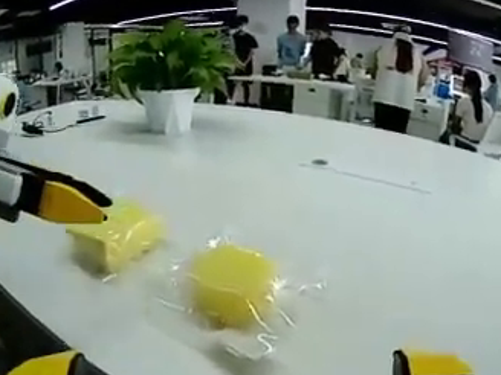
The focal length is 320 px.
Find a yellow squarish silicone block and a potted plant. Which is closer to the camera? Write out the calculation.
Yellow squarish silicone block: pixel (231, 275), depth ≈ 27.6 cm
Potted plant: pixel (164, 67), depth ≈ 76.1 cm
Comparison: 27.6 < 76.1
Closer: yellow squarish silicone block
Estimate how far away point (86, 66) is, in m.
5.249
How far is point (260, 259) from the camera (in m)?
0.289
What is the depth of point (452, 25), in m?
4.474
